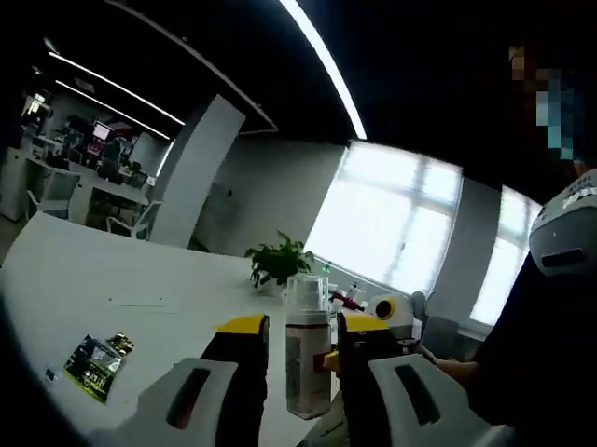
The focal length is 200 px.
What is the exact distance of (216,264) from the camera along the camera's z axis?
3.828 feet

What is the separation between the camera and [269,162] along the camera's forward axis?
10.987ft

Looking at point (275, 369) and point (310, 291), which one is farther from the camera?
point (275, 369)

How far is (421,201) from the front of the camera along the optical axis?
2183 millimetres

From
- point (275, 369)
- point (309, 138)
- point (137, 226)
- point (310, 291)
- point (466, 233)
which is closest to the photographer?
point (310, 291)

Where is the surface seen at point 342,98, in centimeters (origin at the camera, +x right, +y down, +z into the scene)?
(42.4, -131.2, 173.9)

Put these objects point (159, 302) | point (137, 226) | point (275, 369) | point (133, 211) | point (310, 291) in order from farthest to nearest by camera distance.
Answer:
point (133, 211), point (137, 226), point (159, 302), point (275, 369), point (310, 291)

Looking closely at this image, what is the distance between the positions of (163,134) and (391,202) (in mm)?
6198

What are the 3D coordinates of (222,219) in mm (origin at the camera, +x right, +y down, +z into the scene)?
(-1479, -75, 3456)

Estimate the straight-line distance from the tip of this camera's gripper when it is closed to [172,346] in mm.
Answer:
490

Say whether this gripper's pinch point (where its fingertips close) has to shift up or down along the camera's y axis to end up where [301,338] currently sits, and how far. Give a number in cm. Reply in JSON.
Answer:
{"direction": "down", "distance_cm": 3.0}

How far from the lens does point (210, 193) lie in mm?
3797

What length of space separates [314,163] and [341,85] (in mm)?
1490

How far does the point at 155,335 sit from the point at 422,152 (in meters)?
3.07

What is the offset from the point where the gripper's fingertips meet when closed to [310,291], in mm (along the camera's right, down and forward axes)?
(8, -1, 14)

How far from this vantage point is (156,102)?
3.19 meters

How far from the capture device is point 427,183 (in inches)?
85.72

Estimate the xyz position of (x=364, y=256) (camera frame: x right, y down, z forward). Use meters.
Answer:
(0.780, 0.419, 2.381)

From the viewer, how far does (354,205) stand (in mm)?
2590

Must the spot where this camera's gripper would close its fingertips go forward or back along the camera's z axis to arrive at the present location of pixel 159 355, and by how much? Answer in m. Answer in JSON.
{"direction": "forward", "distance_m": 0.172}

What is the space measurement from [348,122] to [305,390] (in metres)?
3.19

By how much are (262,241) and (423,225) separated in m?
2.29

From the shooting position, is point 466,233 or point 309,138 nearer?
point 466,233

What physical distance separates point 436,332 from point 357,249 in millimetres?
1430

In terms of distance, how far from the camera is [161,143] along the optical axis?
457.6 cm

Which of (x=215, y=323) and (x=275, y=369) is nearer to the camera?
(x=275, y=369)

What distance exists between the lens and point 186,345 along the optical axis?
1.290ft
